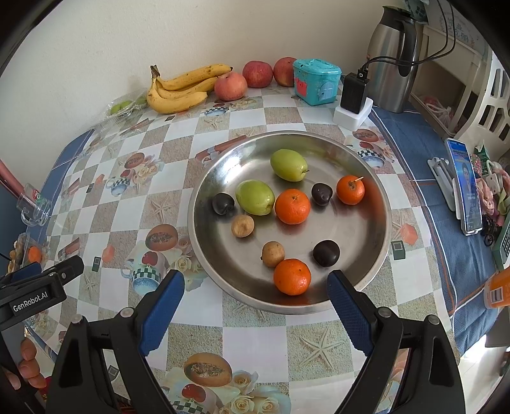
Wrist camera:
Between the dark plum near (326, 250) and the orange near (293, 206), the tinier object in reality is the dark plum.
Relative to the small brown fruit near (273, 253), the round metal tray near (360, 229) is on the right in the image.
